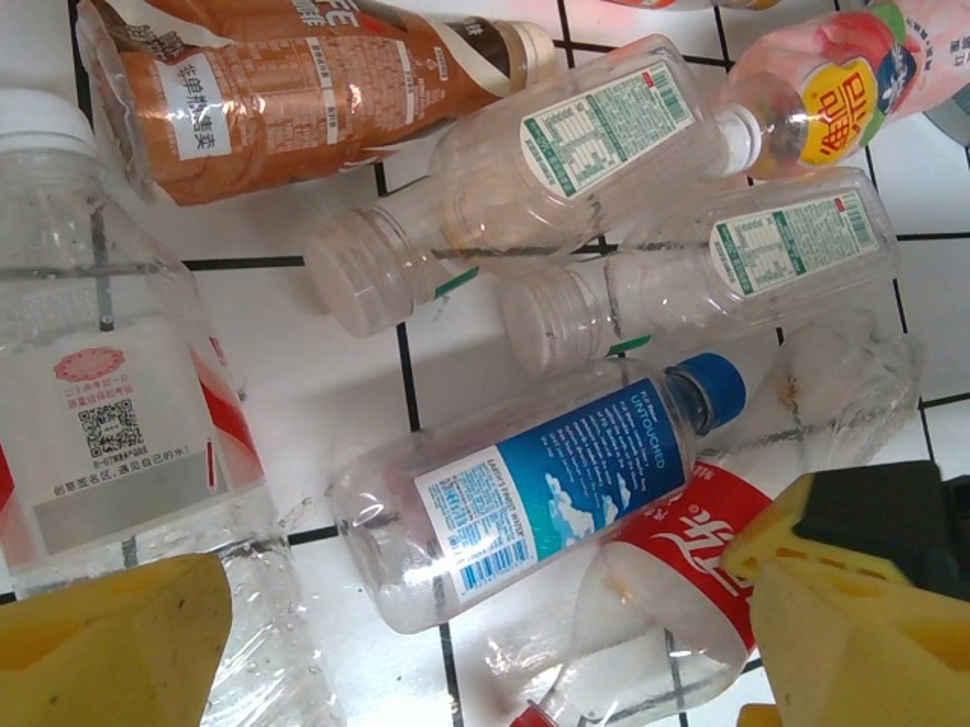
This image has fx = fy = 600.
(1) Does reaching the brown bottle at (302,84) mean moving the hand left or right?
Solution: Left.
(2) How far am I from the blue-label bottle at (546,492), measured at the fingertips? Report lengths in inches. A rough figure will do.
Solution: 4 in.
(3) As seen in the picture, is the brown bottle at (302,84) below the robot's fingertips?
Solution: No.
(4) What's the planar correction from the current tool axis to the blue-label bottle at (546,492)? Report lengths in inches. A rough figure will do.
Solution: Right 1 in and down 2 in.
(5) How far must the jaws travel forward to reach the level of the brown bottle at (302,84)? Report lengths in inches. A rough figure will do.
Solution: 5 in.
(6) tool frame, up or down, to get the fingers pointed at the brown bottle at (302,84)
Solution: Up.
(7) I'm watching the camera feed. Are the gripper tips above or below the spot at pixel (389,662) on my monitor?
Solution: Above.
